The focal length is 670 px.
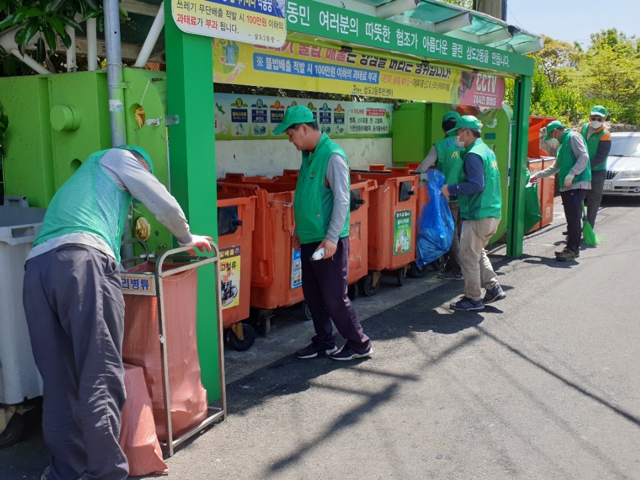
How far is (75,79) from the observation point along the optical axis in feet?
13.0

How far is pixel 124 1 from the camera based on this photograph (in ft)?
14.8

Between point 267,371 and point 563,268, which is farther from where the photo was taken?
point 563,268

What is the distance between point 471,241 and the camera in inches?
243

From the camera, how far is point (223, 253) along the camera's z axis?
16.5 ft

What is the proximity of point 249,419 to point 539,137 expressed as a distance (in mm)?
8964

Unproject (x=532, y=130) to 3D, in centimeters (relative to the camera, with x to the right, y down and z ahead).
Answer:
(366, -189, 1135)

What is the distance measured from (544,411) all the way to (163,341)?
237cm

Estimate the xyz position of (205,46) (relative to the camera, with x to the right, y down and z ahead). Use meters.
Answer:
(-0.68, -1.15, 3.98)

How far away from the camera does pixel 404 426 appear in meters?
3.96

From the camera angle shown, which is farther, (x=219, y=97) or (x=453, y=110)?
(x=453, y=110)

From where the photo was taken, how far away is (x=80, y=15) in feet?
14.3

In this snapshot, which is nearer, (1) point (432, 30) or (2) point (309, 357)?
(2) point (309, 357)

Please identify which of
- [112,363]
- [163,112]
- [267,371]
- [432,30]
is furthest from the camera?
[432,30]

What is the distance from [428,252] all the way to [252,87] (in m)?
2.72

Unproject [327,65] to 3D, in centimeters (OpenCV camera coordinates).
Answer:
(6, -143, 546)

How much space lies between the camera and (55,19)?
4.02m

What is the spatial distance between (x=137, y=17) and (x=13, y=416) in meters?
2.84

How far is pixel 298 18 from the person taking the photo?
4.64 meters

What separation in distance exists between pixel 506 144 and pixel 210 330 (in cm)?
566

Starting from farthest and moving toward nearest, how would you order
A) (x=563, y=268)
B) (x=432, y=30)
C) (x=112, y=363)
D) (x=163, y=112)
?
(x=563, y=268)
(x=432, y=30)
(x=163, y=112)
(x=112, y=363)

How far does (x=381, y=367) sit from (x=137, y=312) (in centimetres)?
209

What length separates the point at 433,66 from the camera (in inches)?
266
